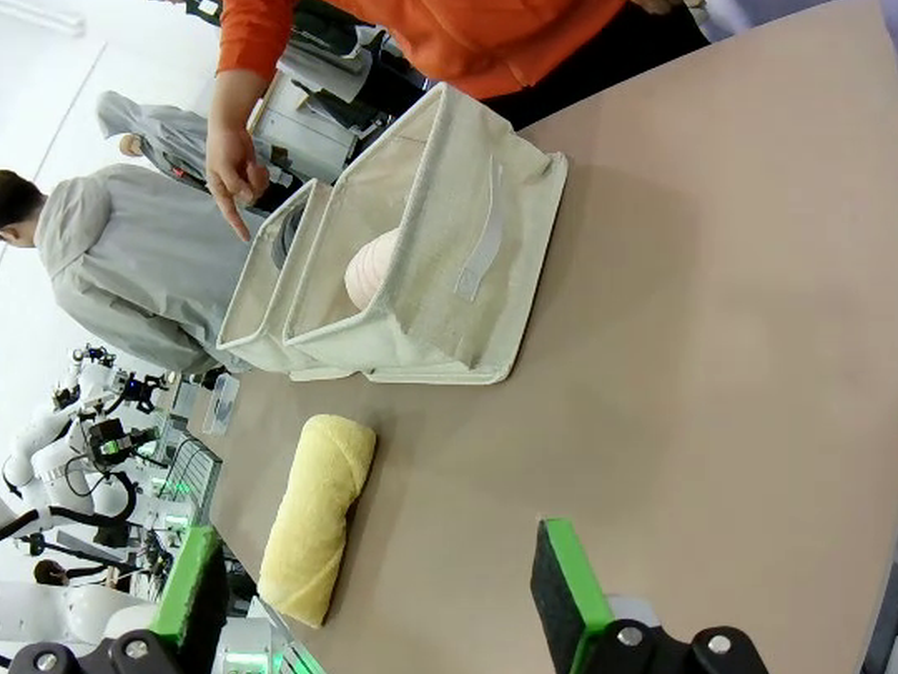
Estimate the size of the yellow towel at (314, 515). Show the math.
Real size ≈ 21.2 cm
Edges: (285, 615), (343, 419)
Size in pixels = √((343 - 285)² + (615 - 419)²) = 204 px
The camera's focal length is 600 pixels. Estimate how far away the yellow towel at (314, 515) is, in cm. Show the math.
Depth = focal length × real size / size in pixels = 600 × 21.2 / 204 = 62.4 cm
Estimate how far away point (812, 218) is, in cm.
26.8
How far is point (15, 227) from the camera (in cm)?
130.7
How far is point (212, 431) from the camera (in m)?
2.321
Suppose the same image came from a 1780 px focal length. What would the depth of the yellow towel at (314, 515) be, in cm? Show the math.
Depth = focal length × real size / size in pixels = 1780 × 21.2 / 204 = 185.0 cm
